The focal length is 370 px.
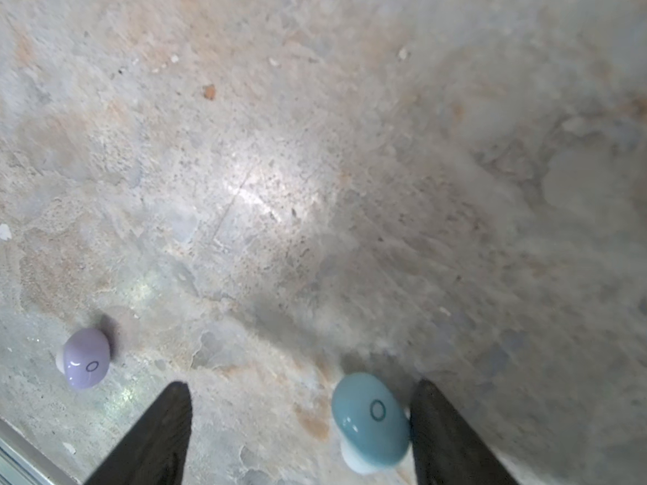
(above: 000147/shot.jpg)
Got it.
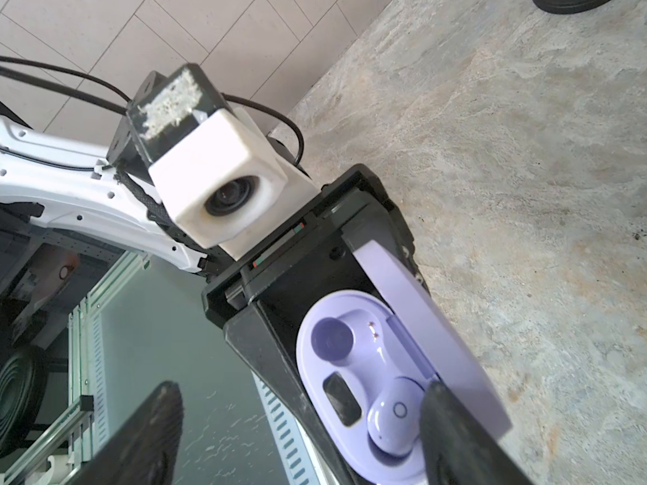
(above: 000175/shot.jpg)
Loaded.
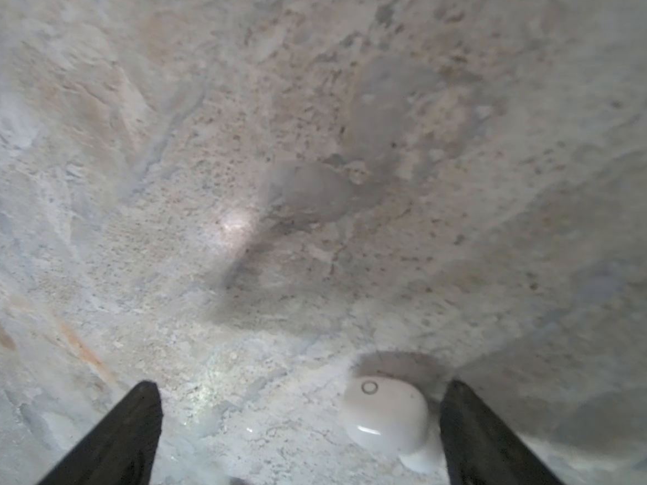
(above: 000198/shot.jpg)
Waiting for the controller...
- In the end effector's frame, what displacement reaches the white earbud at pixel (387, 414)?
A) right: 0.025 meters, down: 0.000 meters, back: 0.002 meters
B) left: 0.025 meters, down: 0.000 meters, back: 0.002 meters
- A)
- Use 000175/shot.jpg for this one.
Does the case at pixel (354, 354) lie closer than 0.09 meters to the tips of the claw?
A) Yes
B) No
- A)
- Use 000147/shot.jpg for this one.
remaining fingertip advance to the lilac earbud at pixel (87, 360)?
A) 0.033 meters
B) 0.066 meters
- A)
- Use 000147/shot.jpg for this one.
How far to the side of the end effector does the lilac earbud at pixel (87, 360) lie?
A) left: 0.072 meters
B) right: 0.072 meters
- A)
